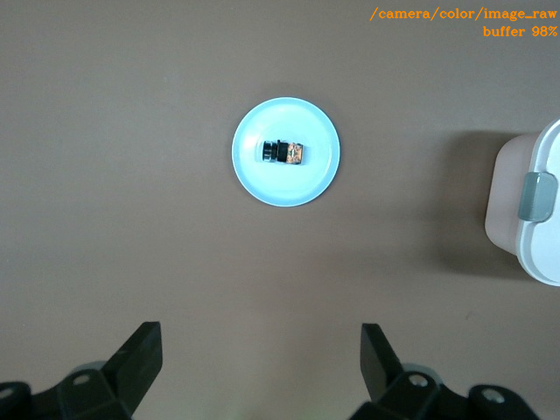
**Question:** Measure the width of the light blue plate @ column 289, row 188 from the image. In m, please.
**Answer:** 0.185

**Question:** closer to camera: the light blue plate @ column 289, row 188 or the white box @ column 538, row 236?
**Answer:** white box

